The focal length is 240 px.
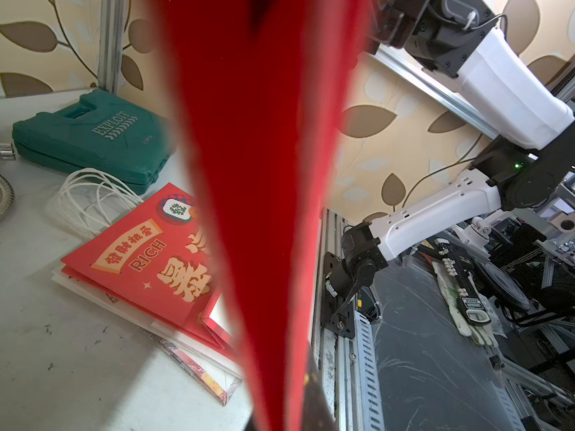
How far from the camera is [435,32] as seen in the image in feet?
0.774

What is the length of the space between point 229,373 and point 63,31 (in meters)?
0.746

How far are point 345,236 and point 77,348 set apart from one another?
410mm

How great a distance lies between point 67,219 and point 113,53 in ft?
1.728

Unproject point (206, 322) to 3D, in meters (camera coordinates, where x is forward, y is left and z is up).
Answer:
(0.297, 0.099, -0.123)

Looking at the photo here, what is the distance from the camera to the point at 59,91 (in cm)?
58.2

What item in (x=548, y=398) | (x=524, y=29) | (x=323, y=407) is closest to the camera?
(x=323, y=407)

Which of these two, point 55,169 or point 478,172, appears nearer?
point 478,172

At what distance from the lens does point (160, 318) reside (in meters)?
0.300

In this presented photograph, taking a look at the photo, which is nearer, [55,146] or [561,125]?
[561,125]

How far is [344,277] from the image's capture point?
469mm

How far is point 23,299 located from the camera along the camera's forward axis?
0.889 feet

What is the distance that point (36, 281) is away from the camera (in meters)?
0.288

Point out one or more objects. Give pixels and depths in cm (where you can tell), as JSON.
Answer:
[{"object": "bag", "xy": [264, 149]}, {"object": "green tool case", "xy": [93, 137], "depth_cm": 42.6}]

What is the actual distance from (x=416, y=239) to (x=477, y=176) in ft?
0.416

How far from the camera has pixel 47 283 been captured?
29.1 cm

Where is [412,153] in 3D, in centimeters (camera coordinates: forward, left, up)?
(66.0, -34.7, 16.1)

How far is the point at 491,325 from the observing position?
697mm
